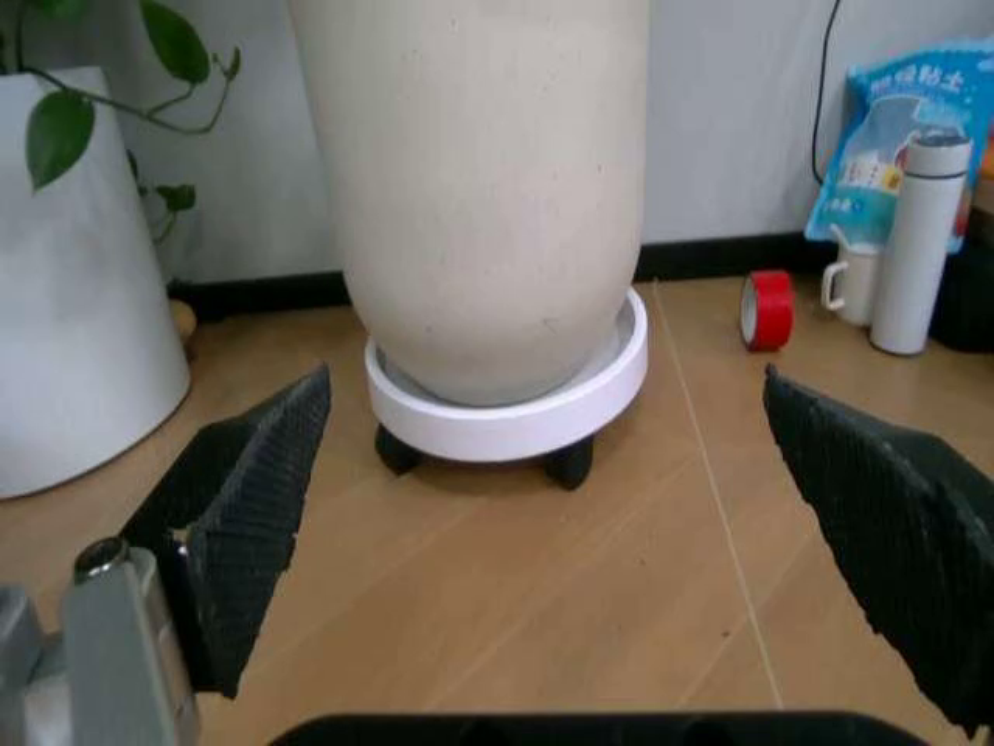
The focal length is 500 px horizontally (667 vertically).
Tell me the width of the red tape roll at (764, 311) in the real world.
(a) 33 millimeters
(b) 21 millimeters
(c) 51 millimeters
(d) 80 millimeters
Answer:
d
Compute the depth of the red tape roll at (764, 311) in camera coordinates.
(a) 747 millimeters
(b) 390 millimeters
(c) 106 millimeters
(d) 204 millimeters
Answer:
a
